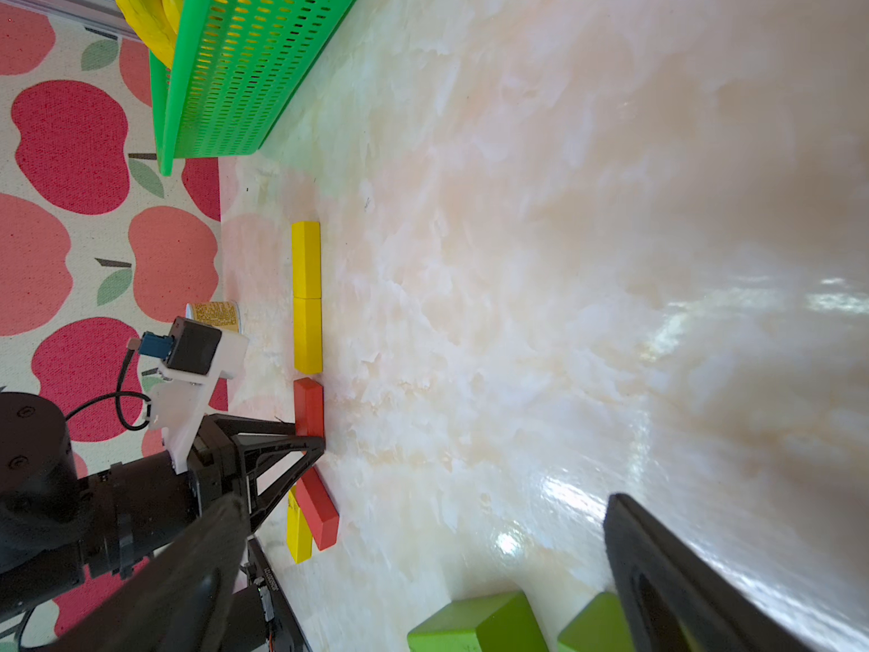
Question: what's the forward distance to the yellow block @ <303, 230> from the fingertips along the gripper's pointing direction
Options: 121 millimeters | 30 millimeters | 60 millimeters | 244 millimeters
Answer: 244 millimeters

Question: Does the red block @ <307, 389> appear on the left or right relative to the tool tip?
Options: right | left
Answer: left

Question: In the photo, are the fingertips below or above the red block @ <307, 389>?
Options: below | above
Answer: below

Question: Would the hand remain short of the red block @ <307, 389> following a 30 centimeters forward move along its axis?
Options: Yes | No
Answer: No

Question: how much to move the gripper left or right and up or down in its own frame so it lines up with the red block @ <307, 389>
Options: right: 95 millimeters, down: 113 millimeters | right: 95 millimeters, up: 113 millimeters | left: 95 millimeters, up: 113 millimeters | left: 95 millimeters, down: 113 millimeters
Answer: left: 95 millimeters, down: 113 millimeters

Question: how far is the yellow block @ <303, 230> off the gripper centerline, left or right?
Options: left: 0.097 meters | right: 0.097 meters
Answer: left: 0.097 meters

